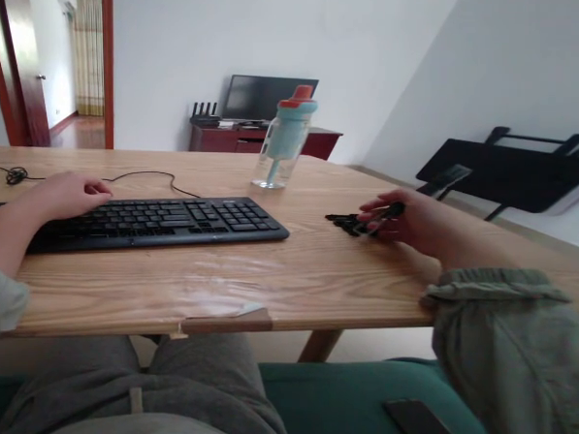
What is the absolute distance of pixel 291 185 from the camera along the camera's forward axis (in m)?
0.72

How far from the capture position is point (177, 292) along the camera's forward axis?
292 millimetres

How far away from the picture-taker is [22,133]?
6.585 ft

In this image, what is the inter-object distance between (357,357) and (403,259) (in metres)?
0.77

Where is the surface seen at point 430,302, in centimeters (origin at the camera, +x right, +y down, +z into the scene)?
(13.1, 11.8, 40.1)

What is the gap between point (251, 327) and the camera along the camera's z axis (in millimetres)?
296

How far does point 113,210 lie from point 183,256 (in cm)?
14.1

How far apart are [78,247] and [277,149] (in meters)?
0.46

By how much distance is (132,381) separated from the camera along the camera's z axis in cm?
37.0

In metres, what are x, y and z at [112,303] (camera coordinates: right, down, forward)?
(-0.158, 0.111, 0.248)

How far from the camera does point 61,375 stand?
34.4cm

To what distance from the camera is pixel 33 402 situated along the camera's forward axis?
11.13 inches

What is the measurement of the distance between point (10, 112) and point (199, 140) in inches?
63.22

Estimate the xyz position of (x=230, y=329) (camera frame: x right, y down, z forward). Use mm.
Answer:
(-51, 141, 287)

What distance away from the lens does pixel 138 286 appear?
0.917ft

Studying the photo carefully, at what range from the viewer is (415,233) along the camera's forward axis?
0.46 metres
